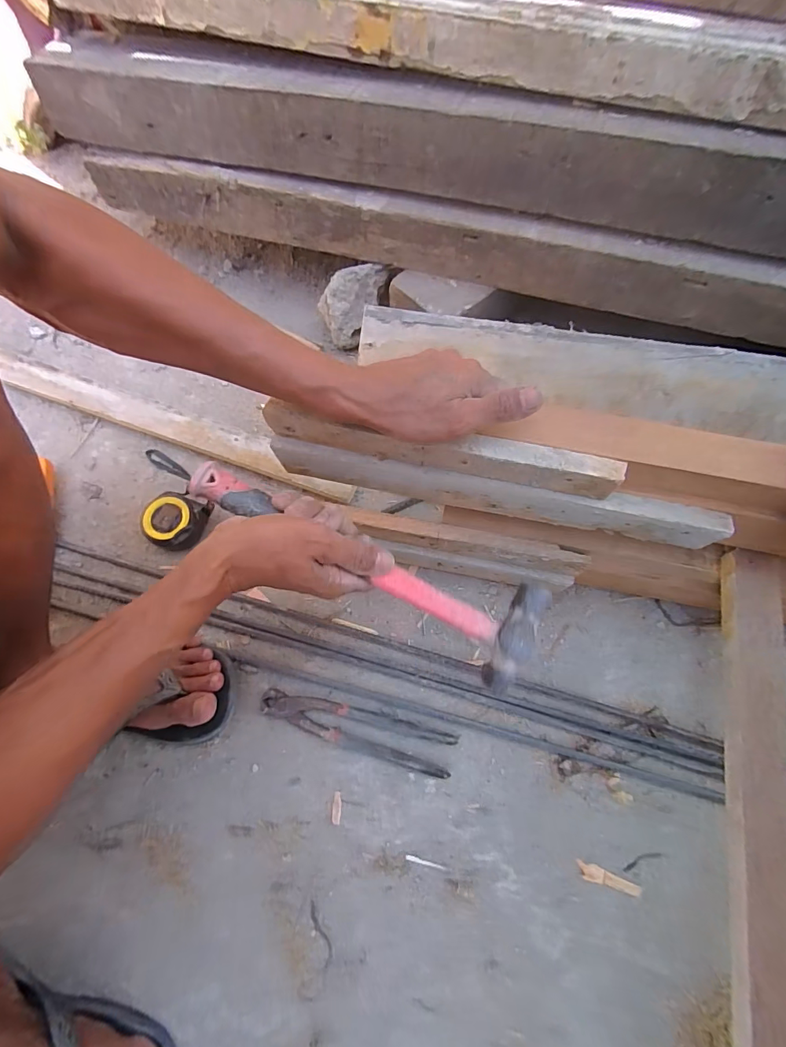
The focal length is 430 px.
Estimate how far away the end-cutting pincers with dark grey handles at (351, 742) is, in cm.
49.1
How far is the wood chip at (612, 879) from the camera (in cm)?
44.6
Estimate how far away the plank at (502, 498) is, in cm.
40.5
